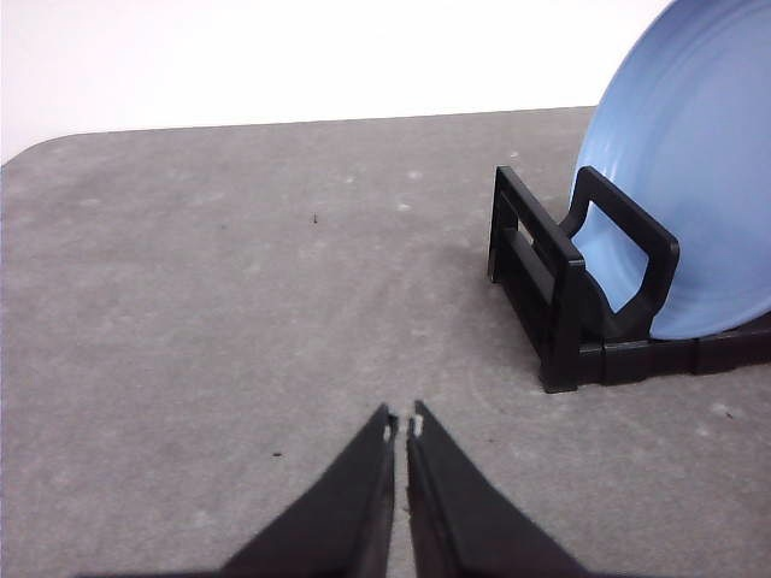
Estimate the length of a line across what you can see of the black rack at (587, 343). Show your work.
Physical size: about 10.6 cm
Opposite edges: (616, 187), (639, 380)
Size in pixels = sqrt((639 - 616)^2 + (380 - 187)^2) = 194 px
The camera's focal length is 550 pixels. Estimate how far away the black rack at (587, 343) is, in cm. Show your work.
Depth = focal length * physical size / size in pixels = 550 * 10.6 / 194 = 30.1 cm
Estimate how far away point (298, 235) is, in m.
0.44
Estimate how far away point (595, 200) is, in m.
0.33
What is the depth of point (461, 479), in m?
0.09
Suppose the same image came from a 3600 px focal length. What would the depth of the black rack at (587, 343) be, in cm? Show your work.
Depth = focal length * physical size / size in pixels = 3600 * 10.6 / 194 = 196.7 cm
